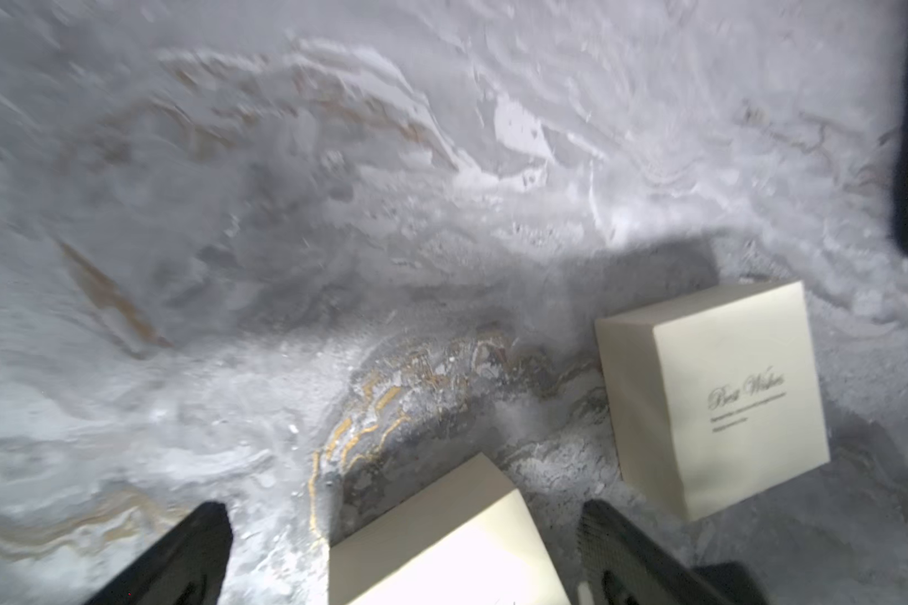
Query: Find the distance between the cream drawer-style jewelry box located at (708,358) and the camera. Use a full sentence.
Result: From the viewpoint of this photo, the cream drawer-style jewelry box located at (708,358) is 15.5 cm away.
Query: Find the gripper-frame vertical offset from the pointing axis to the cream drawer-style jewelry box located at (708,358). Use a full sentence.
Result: Looking through the wrist camera, the vertical separation between the gripper's forward line and the cream drawer-style jewelry box located at (708,358) is 0.3 cm up.
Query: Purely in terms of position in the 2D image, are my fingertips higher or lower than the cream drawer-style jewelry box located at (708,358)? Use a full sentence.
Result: The fingertips are lower in the 2D image.
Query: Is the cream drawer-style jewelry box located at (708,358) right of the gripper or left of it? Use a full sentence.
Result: The lateral correction needed for the cream drawer-style jewelry box located at (708,358) is to the right.
